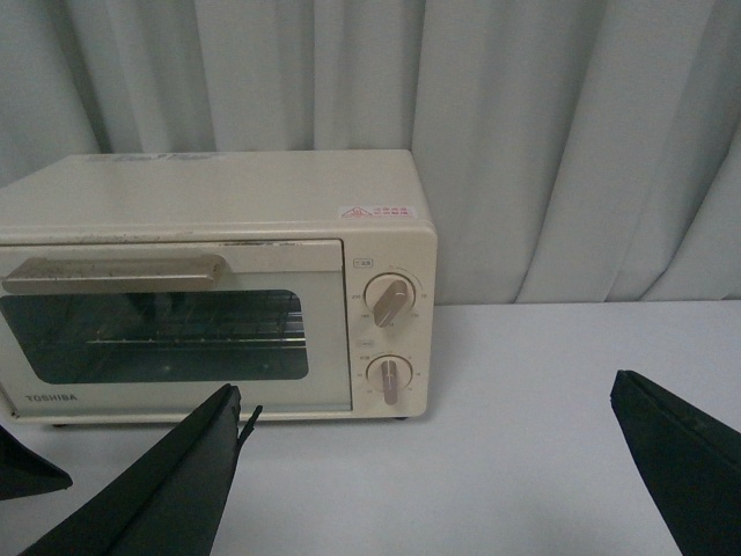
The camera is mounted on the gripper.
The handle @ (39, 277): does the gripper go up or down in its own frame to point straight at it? Down
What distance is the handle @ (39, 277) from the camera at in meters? Around 0.291 metres
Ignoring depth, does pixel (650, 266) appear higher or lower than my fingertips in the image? Higher
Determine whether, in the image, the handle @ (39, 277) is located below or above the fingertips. Above
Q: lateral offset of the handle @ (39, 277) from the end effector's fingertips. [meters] Left 0.220 metres
